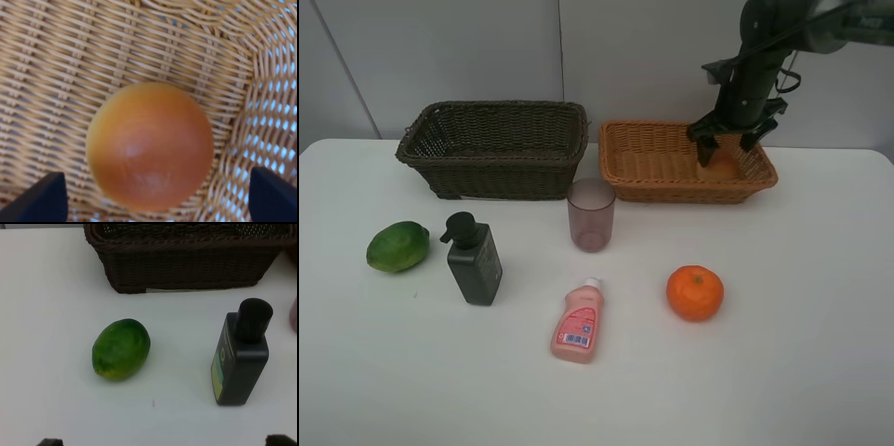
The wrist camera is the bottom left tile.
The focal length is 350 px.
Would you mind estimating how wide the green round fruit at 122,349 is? 6.3 centimeters
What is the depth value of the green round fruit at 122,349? 39.2 centimeters
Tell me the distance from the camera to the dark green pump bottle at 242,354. 34.3 centimeters
